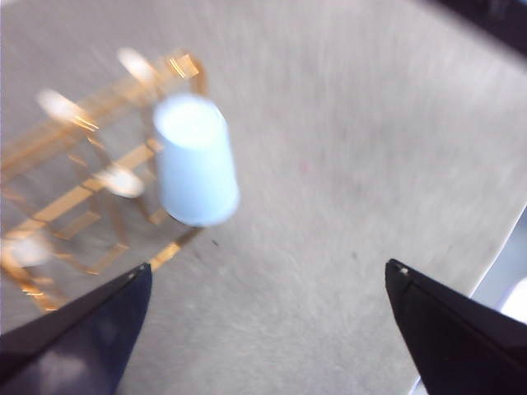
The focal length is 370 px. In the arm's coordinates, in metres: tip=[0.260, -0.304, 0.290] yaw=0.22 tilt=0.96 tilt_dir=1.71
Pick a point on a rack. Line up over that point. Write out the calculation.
Rack: pixel (83, 198)
Spot straight below the gripper: (236, 387)
Gap right in the picture ≈ -0.187 m
Gap up in the picture ≈ 0.195 m
Picture right, in the arm's axes = (cos(yaw), sin(yaw)) = (cos(0.22), sin(0.22)) = (0.976, 0.218)
Picture up, in the arm's axes = (-sin(yaw), cos(yaw)) = (-0.218, 0.976)
Move = gap right × picture right + gap up × picture up = -0.187 × (0.976, 0.218) + 0.195 × (-0.218, 0.976) = (-0.225, 0.150) m
New position = tip + move = (0.260, -0.304) + (-0.225, 0.150) = (0.035, -0.154) m
Distance to move = √((-0.225)² + 0.150²) = 0.270 m
Lined up already (within 0.02 m)? 0.270 ≥ 0.02, so no
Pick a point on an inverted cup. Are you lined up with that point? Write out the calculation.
Inverted cup: pixel (195, 159)
Spot straight below the gripper: (236, 387)
Gap right in the picture ≈ -0.049 m
Gap up in the picture ≈ 0.157 m
Picture right, in the arm's axes = (cos(yaw), sin(yaw)) = (cos(0.22), sin(0.22)) = (0.976, 0.218)
Picture up, in the arm's axes = (-sin(yaw), cos(yaw)) = (-0.218, 0.976)
Move = gap right × picture right + gap up × picture up = -0.049 × (0.976, 0.218) + 0.157 × (-0.218, 0.976) = (-0.082, 0.143) m
New position = tip + move = (0.260, -0.304) + (-0.082, 0.143) = (0.178, -0.161) m
Distance to move = √((-0.082)² + 0.143²) = 0.165 m
Lined up (within 0.02 m)? 0.165 ≥ 0.02, so no
